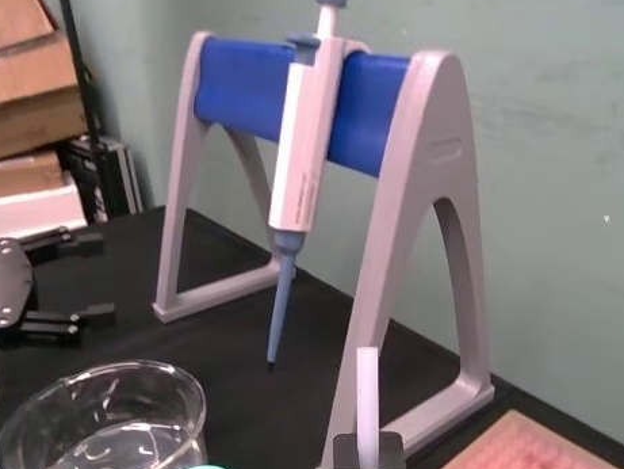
**Question:** Tell me how far it is between the surface at x=575, y=195 and the surface at x=312, y=3.
1) 0.529 m 2) 0.995 m
**Answer:** 1

**Question:** Looking at this photo, what's the depth of the surface at x=555, y=414?
1) 0.400 m 2) 0.200 m 3) 0.283 m
**Answer:** 1

**Question:** Please tell me the depth of the surface at x=441, y=34 as seen from the camera.
1) 0.715 m 2) 0.360 m
**Answer:** 1

